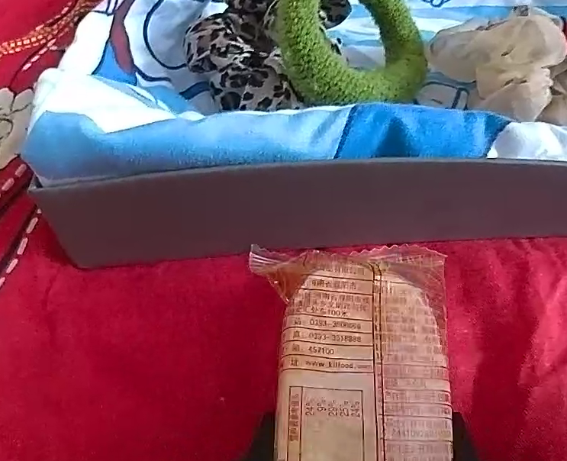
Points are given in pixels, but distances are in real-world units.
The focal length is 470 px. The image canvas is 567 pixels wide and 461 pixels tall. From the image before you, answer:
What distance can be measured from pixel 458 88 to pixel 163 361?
0.480 feet

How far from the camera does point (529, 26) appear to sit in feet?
0.541

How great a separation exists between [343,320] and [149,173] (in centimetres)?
6.7

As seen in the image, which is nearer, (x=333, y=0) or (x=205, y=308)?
(x=205, y=308)

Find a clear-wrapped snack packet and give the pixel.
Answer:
(364, 359)

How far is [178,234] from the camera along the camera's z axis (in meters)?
0.147

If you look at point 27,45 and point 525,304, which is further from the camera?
point 27,45

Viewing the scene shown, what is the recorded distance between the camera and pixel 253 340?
13.5 cm

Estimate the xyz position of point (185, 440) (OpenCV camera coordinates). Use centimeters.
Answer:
(-2.8, 5.5, 11.7)

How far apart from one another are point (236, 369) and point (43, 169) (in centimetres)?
8.2

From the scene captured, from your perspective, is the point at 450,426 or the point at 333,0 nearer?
the point at 450,426

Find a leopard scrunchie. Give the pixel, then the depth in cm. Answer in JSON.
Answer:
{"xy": [238, 39], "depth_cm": 19.9}

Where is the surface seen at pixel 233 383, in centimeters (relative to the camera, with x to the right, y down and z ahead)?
(-1.5, 4.2, 12.7)

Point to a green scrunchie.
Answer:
(347, 24)

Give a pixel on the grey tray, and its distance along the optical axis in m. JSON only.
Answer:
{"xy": [375, 215], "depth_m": 0.145}

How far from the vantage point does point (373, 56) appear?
23.0cm

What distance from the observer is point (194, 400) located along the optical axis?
0.408 feet

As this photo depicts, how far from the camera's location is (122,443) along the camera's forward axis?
117mm

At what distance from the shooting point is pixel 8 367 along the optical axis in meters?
0.131

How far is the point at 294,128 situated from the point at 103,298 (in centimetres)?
8.1

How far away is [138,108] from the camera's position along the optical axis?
13.3 cm
